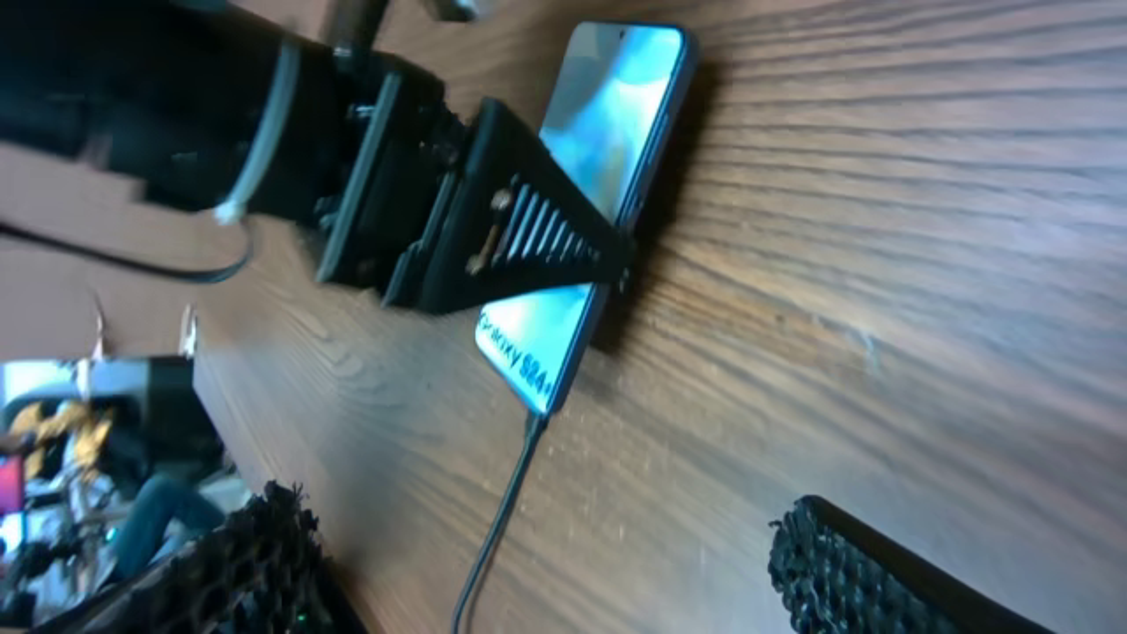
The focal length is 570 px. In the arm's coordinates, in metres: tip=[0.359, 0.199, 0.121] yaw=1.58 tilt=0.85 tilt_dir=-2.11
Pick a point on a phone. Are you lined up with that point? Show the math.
Phone: at (627, 69)
Where the gripper would land, going straight down: (838, 413)
Offset right in the picture ≈ -0.070 m
Offset up in the picture ≈ 0.125 m
Picture right, in the arm's axes = (cos(yaw), sin(yaw)) = (cos(1.58), sin(1.58)) = (-0.009, 1.000)
Picture up, in the arm's axes = (-sin(yaw), cos(yaw)) = (-1.000, -0.009)
Move = offset right × picture right + offset up × picture up = -0.070 × (-0.009, 1.000) + 0.125 × (-1.000, -0.009) = (-0.124, -0.071) m
Goal = tip + move = (0.359, 0.199) + (-0.124, -0.071) = (0.235, 0.128) m
Length of the move = √((-0.124)² + (-0.071)²) = 0.143 m
Lined up (within 0.02 m)? 0.143 ≥ 0.02, so no
